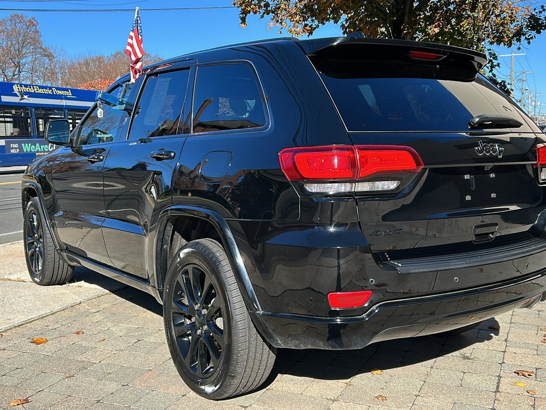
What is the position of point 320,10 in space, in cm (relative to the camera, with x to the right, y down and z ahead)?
(82, -333, 1039)

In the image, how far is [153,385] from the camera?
141 inches

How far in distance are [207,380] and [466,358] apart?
1687mm

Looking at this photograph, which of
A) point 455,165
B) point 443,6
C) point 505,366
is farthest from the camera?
point 443,6

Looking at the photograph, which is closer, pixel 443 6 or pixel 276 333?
pixel 276 333

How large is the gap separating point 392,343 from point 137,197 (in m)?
1.99

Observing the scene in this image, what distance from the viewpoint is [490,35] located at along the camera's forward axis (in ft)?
37.2

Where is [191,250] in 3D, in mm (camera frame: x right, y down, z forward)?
(-452, 251, 3378)

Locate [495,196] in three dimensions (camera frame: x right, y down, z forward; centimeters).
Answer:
(116, -4, 315)

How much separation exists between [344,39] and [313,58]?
0.60 feet

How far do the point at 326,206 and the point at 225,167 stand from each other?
2.31ft

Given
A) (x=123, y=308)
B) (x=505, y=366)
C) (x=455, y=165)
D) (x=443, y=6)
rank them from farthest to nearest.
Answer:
(x=443, y=6) > (x=123, y=308) > (x=505, y=366) > (x=455, y=165)

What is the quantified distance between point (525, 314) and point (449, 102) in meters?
2.34

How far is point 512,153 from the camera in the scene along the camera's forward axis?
3227 millimetres

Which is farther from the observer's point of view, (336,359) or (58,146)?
(58,146)

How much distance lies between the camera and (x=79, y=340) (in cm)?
439

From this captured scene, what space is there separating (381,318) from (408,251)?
342mm

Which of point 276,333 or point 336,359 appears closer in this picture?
point 276,333

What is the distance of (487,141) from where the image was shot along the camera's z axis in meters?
3.13

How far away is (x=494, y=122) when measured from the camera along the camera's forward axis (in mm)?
3231

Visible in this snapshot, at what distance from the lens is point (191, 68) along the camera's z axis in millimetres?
3903

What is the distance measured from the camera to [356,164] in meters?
2.72

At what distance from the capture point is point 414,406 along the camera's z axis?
3.21m
